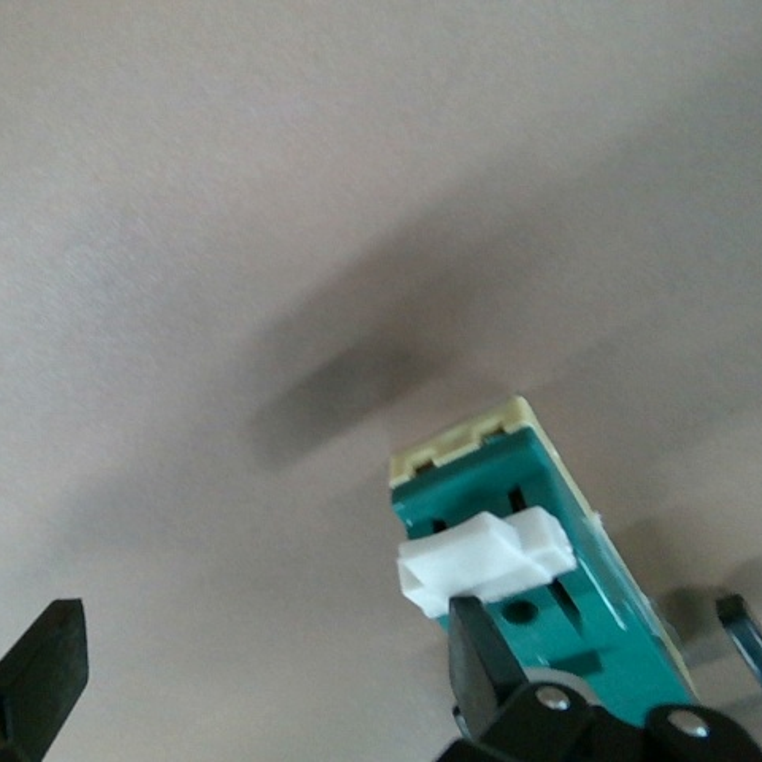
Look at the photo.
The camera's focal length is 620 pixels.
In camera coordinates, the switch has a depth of 15.0cm.
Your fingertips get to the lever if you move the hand 5.2cm right, 2.1cm up and 2.0cm back.
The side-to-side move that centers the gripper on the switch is 7.6cm right.
